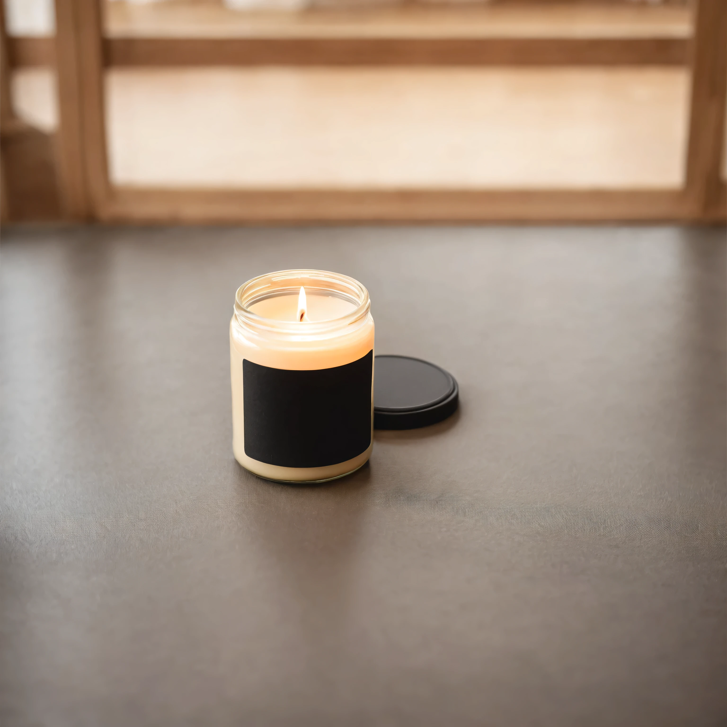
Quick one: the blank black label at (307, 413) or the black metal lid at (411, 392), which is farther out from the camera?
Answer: The black metal lid.
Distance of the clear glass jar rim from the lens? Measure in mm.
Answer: 754 mm.
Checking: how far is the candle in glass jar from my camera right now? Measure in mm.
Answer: 685 mm.
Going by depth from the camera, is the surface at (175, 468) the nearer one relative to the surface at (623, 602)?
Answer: No.
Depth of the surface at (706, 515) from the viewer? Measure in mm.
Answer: 702 mm.
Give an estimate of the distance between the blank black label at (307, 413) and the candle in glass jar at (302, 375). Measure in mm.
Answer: 20 mm.
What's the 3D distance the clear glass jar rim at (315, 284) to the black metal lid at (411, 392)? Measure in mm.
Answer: 91 mm.
